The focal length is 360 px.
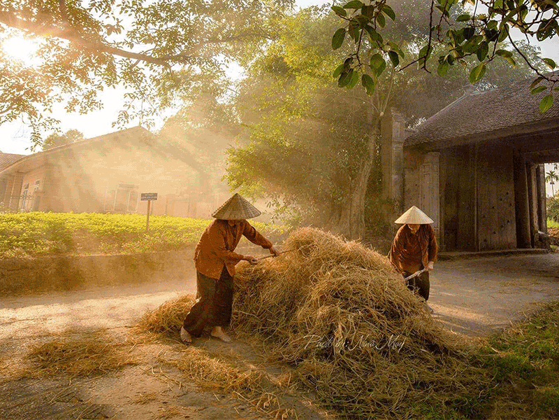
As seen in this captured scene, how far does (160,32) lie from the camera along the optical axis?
370 inches

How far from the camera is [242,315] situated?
4604 millimetres

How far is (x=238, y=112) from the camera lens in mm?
22607

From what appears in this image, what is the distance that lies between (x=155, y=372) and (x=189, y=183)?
23111 millimetres

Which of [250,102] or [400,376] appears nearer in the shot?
[400,376]

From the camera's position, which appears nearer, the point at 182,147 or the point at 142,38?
the point at 142,38

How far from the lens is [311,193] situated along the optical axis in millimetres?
12342

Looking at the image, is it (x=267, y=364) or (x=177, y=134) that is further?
(x=177, y=134)

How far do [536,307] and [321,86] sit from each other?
352 inches

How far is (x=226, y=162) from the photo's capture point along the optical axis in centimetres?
1355

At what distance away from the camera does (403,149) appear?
40.3 feet

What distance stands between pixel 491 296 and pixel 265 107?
9695 millimetres

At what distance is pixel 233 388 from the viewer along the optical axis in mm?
2976

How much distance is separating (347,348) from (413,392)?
0.64 m

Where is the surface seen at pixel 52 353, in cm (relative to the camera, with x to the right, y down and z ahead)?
(-217, 138, 374)

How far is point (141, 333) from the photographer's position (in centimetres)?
451

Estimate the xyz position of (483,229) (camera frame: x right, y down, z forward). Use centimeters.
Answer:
(760, 74, 1266)

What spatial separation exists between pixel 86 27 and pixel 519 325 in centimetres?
1000

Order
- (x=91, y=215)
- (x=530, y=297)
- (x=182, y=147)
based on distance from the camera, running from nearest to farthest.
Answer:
(x=530, y=297) → (x=91, y=215) → (x=182, y=147)

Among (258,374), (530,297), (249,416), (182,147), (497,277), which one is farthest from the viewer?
(182,147)

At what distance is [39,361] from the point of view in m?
3.64

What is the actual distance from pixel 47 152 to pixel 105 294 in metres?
15.9

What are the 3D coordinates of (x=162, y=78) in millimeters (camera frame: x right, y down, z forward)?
(-3324, -3790, 10861)
